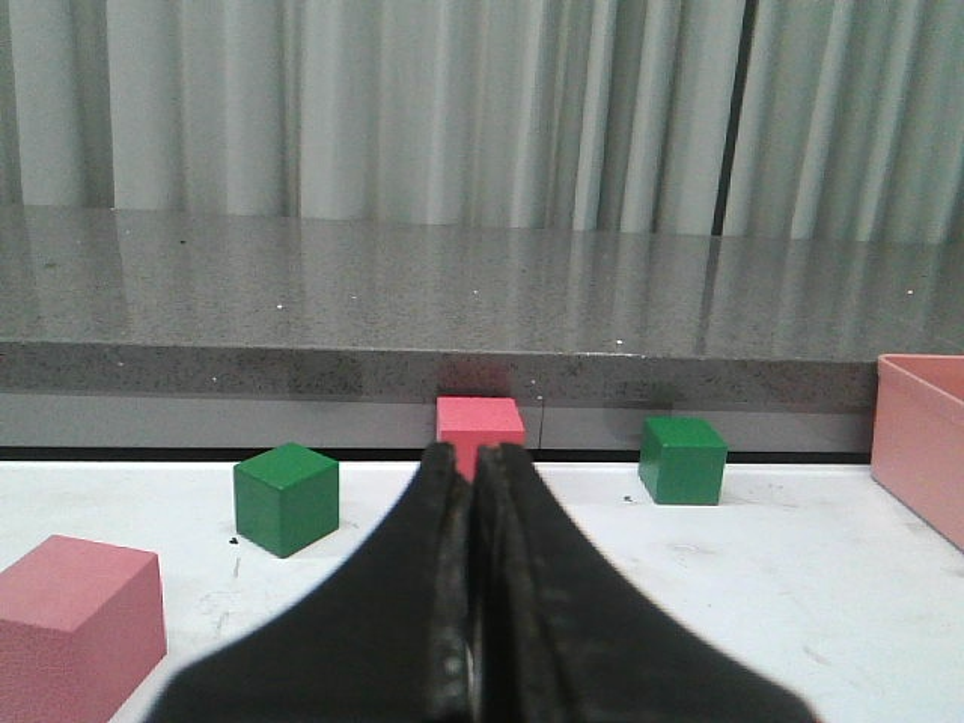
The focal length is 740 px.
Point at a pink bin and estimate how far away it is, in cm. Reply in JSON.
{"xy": [919, 428], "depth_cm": 54.3}
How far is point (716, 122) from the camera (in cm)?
118.0
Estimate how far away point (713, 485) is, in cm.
54.7
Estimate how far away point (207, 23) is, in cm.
107.7
